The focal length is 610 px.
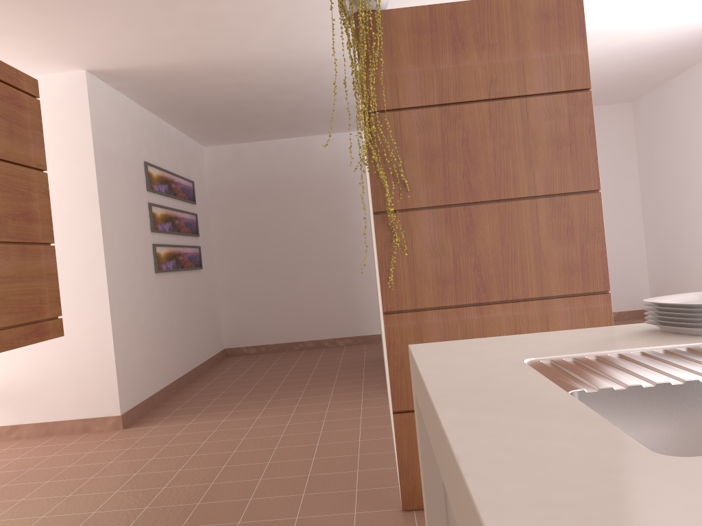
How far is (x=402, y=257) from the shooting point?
7.93 feet

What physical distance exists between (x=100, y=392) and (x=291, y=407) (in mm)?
1327

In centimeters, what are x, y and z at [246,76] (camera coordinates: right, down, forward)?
(-80, -144, 467)

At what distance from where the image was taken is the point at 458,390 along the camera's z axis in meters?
1.01

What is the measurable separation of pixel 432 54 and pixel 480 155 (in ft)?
1.45

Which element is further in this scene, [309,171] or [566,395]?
[309,171]

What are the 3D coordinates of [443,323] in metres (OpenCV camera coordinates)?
(0.37, 0.24, 2.42)

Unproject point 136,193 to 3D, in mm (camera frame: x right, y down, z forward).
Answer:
(-1729, -560, 4892)

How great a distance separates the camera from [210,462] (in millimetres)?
3295

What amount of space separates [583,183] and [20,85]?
2430 mm

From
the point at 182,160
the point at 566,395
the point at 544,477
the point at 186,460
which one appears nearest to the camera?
the point at 544,477

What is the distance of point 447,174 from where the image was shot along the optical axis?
241 cm

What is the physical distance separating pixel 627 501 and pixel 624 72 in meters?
5.94

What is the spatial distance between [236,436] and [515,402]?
3.13 meters

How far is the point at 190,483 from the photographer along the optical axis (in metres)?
3.00

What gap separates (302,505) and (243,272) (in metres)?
4.80

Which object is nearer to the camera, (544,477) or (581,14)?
(544,477)

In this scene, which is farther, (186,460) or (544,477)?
(186,460)

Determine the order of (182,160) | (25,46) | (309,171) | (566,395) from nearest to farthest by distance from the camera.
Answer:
(566,395), (25,46), (182,160), (309,171)

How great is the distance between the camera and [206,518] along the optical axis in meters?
2.56

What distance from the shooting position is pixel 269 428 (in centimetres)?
387

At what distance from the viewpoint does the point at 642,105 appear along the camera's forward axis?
22.2 ft

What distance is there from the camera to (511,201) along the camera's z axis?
240 cm
